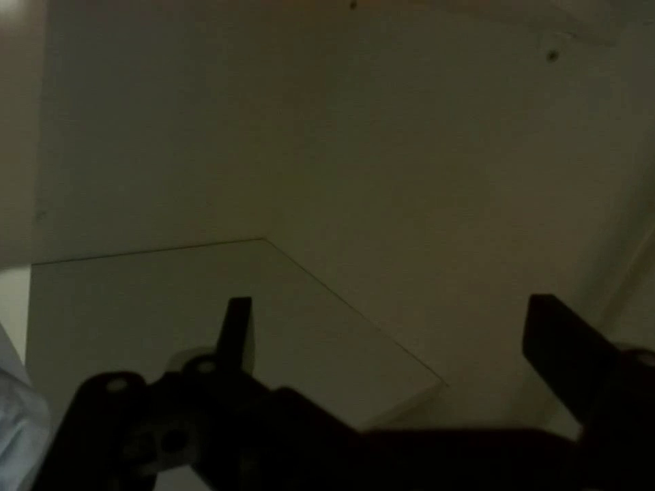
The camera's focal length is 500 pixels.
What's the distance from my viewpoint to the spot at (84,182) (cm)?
46.7 centimeters from the camera.

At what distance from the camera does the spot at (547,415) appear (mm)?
The spot at (547,415) sits about 441 millimeters away.

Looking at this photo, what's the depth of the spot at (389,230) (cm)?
53.0 centimeters from the camera.

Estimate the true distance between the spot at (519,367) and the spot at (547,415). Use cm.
I'd say 4.4 centimeters.

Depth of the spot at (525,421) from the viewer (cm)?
Looks like 45.4 centimeters.

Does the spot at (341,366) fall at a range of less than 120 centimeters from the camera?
yes

